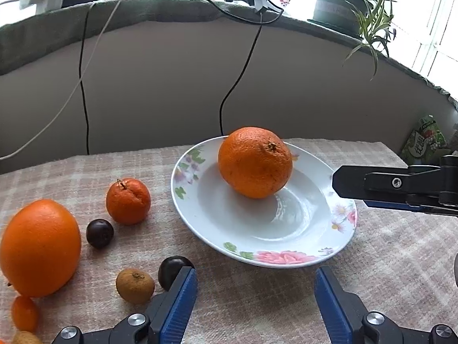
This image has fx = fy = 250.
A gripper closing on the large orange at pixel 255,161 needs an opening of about 71 mm.
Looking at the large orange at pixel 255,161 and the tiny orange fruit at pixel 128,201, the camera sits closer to the tiny orange fruit.
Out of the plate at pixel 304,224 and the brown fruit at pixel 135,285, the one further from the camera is the plate.
